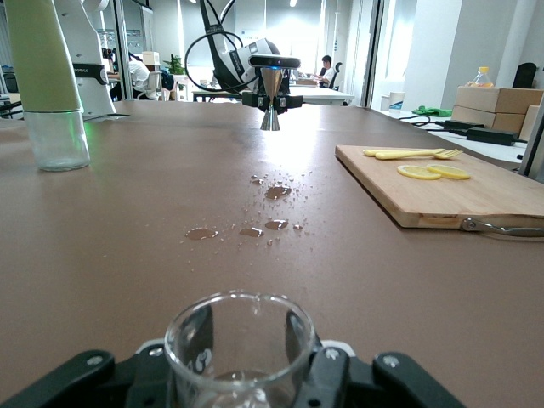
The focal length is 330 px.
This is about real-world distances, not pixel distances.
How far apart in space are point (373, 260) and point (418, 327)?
0.258ft

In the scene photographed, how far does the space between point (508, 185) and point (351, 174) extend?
206mm

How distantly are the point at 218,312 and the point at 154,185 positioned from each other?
32.3cm

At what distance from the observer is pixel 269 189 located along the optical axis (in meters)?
0.428

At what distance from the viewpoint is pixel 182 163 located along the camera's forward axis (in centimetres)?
53.6

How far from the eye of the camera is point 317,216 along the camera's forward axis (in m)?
0.354

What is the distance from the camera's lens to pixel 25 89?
1.423ft

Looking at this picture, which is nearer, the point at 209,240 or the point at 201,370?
the point at 201,370

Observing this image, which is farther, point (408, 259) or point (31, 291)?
point (408, 259)

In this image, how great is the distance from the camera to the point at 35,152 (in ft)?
1.533

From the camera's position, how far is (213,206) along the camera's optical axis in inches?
14.48

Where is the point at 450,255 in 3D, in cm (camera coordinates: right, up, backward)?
(15.3, -4.3, -28.4)

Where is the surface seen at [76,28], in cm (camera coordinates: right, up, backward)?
(-53.0, 47.4, -87.1)

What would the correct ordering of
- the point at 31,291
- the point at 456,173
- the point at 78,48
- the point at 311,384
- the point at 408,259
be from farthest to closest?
the point at 78,48 > the point at 456,173 > the point at 408,259 > the point at 31,291 > the point at 311,384

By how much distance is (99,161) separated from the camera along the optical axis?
52.8cm

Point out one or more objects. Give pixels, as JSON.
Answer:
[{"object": "jigger", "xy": [270, 93]}, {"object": "glass", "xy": [240, 348]}]

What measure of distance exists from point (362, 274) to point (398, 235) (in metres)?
0.086

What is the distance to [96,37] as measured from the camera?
907mm
